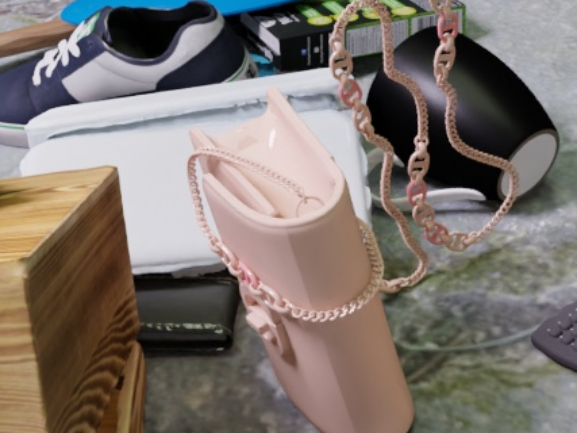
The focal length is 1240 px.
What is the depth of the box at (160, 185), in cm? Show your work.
Opposite edges: (20, 174), (353, 123)
Real size: about 20.4 cm
Size in the image = sqrt((353 - 20)^2 + (174 - 123)^2) = 337 px
Distance from the camera = focal length * real size / size in the image = 1240 * 20.4 / 337 = 75.1 cm
